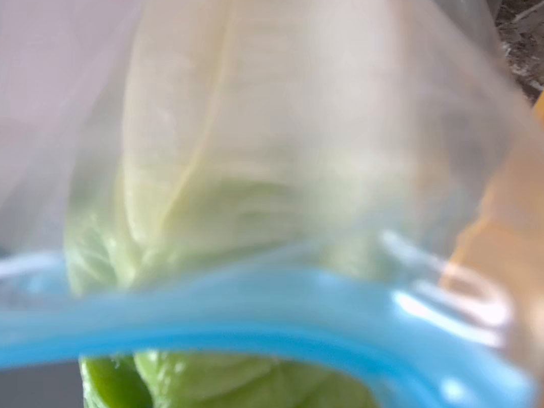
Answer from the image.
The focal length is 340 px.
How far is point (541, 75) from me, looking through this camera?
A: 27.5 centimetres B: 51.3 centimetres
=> A
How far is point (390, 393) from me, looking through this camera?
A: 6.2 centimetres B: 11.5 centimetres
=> A
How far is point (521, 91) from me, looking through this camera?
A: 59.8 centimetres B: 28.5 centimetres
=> B
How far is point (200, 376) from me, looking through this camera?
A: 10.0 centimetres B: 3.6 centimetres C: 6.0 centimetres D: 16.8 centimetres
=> C
